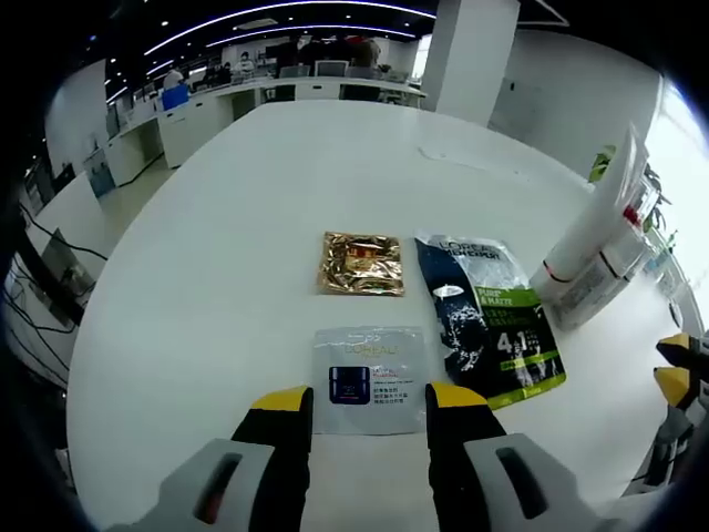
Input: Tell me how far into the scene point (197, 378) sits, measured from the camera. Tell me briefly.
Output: Roughly 11.1 cm from the viewpoint.
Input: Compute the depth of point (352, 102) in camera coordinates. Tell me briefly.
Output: 65.9 cm, roughly.
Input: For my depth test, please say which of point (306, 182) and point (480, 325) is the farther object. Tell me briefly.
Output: Point (306, 182) is further away.
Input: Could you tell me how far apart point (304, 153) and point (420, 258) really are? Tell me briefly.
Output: Around 25.4 cm.
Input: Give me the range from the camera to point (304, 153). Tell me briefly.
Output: Looks like 31.2 cm.
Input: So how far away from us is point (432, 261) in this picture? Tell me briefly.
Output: About 18.9 cm.
